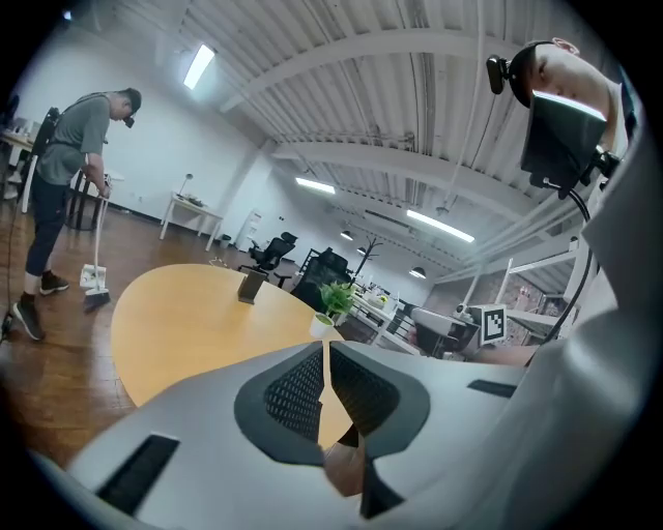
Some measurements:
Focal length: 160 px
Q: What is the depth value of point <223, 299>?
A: Maybe 61.4cm.
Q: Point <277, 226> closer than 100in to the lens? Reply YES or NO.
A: NO
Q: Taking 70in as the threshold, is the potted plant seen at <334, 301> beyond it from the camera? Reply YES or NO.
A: NO
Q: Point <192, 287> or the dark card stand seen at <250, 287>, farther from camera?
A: The dark card stand seen at <250, 287> is the farther one.
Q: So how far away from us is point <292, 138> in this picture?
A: The depth is 298.7cm.
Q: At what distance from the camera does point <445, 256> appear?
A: Estimated at 432.1cm.
